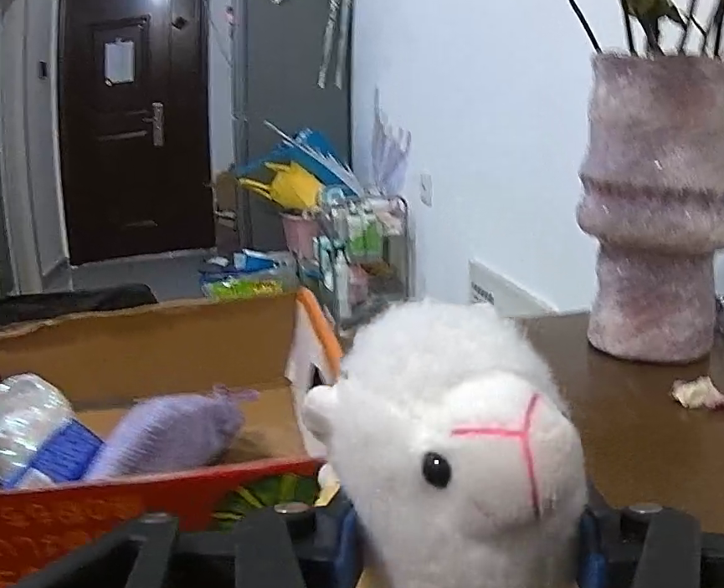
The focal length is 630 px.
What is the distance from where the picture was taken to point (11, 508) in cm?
19.8

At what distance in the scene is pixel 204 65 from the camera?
4.315m

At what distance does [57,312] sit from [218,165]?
3555mm

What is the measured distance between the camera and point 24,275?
3.641 meters

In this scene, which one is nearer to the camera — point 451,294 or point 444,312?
point 444,312

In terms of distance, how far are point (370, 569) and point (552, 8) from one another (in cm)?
109.8

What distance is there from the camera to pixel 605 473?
31.3 centimetres

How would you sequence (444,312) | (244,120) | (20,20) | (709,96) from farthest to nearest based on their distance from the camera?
(20,20) > (244,120) > (709,96) > (444,312)

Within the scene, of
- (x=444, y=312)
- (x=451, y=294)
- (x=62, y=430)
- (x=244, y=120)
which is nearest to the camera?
(x=444, y=312)

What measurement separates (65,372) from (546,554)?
1.304ft

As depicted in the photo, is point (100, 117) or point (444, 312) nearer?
point (444, 312)

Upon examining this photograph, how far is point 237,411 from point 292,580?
0.275m

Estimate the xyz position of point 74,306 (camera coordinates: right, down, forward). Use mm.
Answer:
(-575, 18, 1150)

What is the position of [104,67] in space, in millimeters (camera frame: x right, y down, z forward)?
(-1961, -1665, 4163)

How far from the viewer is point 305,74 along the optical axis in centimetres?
282.7

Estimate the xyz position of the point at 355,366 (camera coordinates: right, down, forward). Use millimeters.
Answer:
(-1, 14, 117)

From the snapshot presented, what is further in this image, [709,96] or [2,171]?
[2,171]

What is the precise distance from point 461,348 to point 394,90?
2126 millimetres

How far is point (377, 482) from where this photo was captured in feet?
0.352

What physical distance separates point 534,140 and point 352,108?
1.843 m

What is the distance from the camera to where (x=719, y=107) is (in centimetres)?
38.3

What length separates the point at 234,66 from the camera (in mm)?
2779

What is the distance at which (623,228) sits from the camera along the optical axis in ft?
1.414
